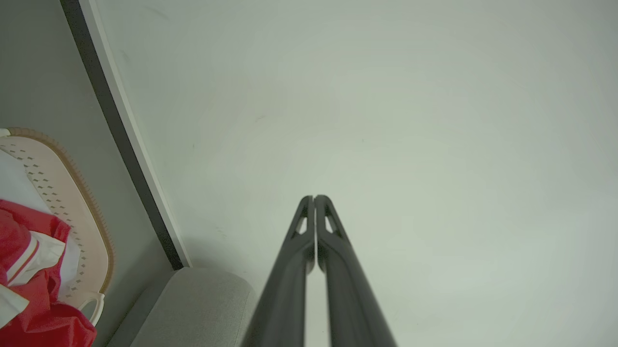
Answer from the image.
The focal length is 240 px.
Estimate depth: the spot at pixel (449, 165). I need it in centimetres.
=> Roughly 59.5 cm.
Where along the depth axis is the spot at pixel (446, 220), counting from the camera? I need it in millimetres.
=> Roughly 687 mm.
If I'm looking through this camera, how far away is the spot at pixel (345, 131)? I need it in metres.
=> Roughly 0.560 m.
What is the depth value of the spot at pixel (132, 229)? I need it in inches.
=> Roughly 25.4 in.
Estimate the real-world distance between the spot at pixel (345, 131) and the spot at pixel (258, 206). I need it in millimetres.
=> Roughly 327 mm.
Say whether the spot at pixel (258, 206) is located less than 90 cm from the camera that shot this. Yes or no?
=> Yes.
